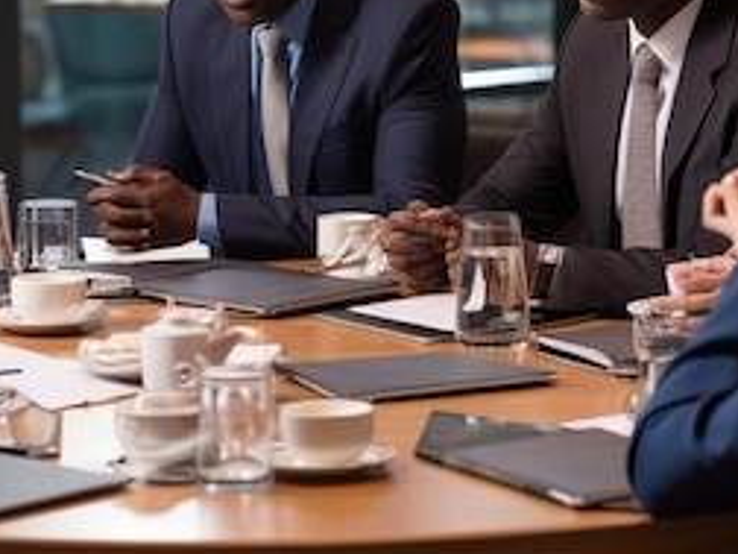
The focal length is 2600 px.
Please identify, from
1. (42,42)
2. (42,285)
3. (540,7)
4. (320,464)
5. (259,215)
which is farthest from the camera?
(540,7)

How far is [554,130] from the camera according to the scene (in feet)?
13.3

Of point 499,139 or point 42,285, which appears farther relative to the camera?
point 499,139

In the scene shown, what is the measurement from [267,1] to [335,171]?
301 millimetres

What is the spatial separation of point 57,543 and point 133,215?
1596 mm

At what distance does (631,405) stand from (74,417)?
616mm

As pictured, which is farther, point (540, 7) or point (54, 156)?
point (540, 7)

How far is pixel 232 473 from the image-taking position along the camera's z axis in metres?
2.57

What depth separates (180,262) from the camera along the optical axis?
3.82 m

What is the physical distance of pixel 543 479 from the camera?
2546mm

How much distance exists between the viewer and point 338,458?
259cm

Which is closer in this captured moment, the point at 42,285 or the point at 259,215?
the point at 42,285

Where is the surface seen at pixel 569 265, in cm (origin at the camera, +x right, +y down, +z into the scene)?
(26, -2, 343)

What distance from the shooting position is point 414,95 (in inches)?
168

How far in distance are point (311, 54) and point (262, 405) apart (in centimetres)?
183

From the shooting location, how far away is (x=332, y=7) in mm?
4343

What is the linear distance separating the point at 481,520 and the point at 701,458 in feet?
0.69

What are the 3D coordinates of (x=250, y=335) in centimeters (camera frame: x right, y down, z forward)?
(-15, 7, 318)

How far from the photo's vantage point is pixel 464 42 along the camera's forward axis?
26.0 feet

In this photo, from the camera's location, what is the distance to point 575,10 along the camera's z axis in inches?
303

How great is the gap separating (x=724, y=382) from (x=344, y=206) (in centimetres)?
158

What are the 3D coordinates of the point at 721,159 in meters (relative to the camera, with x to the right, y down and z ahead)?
(0.49, -0.16, 3.66)

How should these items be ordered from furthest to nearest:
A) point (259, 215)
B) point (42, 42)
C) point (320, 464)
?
1. point (42, 42)
2. point (259, 215)
3. point (320, 464)
